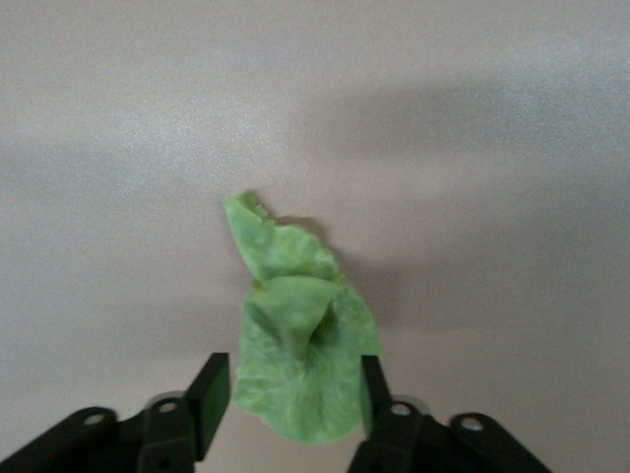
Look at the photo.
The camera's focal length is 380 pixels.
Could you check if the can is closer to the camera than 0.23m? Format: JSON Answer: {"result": null}
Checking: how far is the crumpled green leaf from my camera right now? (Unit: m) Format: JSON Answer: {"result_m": 0.181}
